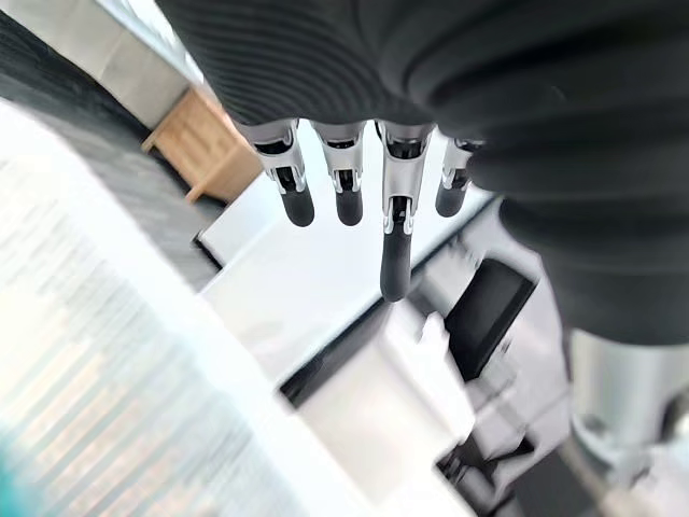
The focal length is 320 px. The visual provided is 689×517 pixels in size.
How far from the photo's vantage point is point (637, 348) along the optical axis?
9.4 cm

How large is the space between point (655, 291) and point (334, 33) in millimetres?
95

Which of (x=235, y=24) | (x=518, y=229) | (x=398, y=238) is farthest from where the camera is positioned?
(x=398, y=238)

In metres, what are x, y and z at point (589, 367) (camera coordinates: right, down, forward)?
(0.078, 0.033, 0.108)

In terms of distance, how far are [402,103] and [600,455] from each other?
15.9 cm

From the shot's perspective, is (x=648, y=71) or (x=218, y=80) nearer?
(x=648, y=71)

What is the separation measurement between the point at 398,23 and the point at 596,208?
0.059 metres

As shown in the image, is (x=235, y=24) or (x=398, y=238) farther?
(x=398, y=238)

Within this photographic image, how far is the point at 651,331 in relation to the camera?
0.089 m

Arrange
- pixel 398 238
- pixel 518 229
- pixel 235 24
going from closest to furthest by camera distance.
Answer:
pixel 235 24 → pixel 518 229 → pixel 398 238

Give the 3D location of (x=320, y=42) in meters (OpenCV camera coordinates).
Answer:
(-0.007, -0.045, 0.065)

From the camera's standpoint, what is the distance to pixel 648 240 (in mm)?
70

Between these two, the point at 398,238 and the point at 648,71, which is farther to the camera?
the point at 398,238

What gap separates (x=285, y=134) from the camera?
12.0 centimetres

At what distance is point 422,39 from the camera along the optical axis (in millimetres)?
52

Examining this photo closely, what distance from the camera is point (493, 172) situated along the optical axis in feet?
0.228

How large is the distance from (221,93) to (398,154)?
70 millimetres

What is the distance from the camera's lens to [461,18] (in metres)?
0.047

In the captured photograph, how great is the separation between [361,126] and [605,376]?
0.127m

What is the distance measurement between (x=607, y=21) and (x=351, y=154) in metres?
0.123

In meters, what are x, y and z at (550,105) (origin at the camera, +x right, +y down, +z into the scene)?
(0.032, -0.026, 0.053)

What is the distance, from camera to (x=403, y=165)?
136 millimetres

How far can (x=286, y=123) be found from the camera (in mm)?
115
